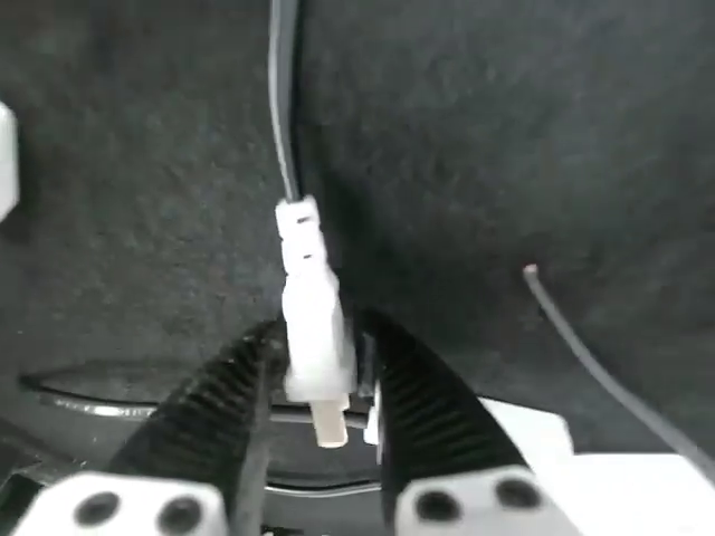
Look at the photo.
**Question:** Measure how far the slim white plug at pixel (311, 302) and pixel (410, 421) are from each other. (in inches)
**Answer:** 1.2

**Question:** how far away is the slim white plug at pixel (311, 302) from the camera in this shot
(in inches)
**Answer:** 4.2

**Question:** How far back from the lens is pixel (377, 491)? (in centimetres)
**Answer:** 19.9

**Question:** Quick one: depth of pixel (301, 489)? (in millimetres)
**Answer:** 206

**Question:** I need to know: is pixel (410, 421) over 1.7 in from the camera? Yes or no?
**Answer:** Yes

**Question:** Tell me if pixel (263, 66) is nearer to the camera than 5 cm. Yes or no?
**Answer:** No

